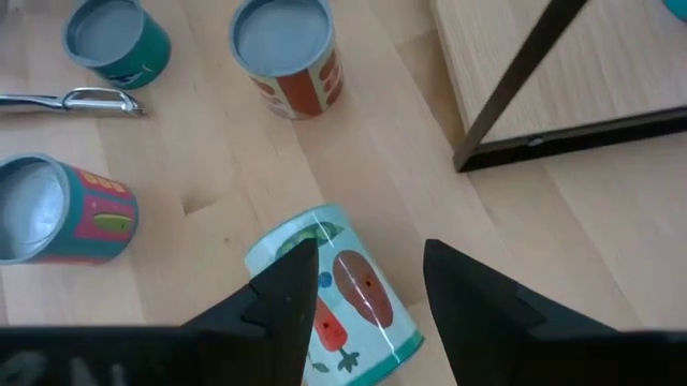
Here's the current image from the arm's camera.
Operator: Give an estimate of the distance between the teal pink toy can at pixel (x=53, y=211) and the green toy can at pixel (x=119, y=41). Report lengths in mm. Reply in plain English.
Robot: The actual distance between the teal pink toy can at pixel (x=53, y=211) and the green toy can at pixel (x=119, y=41) is close to 133 mm.
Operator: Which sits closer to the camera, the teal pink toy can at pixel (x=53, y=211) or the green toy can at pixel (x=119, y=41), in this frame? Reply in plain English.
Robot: When the teal pink toy can at pixel (x=53, y=211) and the green toy can at pixel (x=119, y=41) are compared by distance to the camera, the closer is the teal pink toy can.
